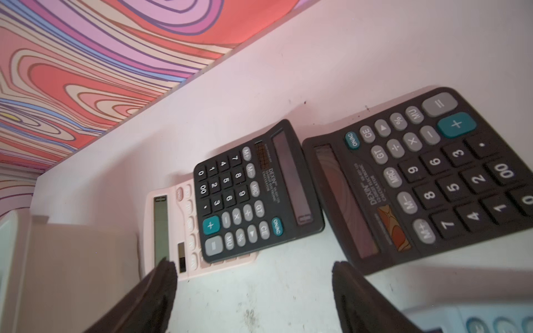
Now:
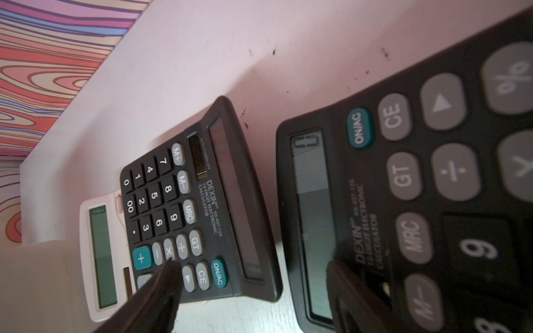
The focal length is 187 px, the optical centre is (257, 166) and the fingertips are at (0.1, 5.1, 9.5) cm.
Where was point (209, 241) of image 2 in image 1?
[269, 207]
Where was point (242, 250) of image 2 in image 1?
[294, 210]
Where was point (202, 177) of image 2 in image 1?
[264, 167]
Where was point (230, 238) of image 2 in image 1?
[286, 203]
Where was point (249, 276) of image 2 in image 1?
[300, 224]
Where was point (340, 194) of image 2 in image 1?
[352, 170]
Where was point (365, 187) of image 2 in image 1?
[363, 165]
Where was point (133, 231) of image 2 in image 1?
[204, 206]
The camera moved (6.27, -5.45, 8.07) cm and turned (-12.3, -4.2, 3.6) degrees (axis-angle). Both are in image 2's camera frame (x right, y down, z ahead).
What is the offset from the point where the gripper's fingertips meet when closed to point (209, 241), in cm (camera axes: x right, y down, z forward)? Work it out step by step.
In image 1: (269, 207)
Lens distortion: small
Without the rotation = (269, 207) rotated by (12.3, 4.2, -3.6) degrees = (284, 165)
Parallax in y = 165 - 241 = -76 px
Pixels from centre = 165 - 166 = -1 px
Depth = (focal length * move down - pixels from centre * move ahead) / parallax = (187 * (-5.45) - (-1) * 8.07) / (-76) = (-1019.15 - (-8.07)) / (-76) = -1011.08 / (-76) = 13.3 cm
Right of the camera ≈ -3.4 cm
Down from the camera ≈ 5.0 cm
Offset = (right, down, depth) - fingertips = (-3.4, 5.0, 13.3) - (0.1, 5.1, 9.5) = (-3.5, -0.1, 3.8) cm
Would closing now pinch that exact spot? no
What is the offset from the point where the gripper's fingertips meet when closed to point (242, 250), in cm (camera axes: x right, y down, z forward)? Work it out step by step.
In image 1: (294, 210)
Lens distortion: small
Without the rotation = (294, 210) rotated by (12.3, 4.2, -3.6) degrees = (309, 167)
Parallax in y = 167 - 250 = -83 px
Pixels from centre = 167 - 166 = 1 px
Depth = (focal length * move down - pixels from centre * move ahead) / parallax = (187 * (-5.45) - 1 * 8.07) / (-83) = (-1019.15 - 8.07) / (-83) = -1027.22 / (-83) = 12.4 cm
Right of the camera ≈ -1.0 cm
Down from the camera ≈ 5.2 cm
Offset = (right, down, depth) - fingertips = (-1.0, 5.2, 12.4) - (0.1, 5.1, 9.5) = (-1.1, 0.1, 2.9) cm
Would closing now pinch that exact spot? no
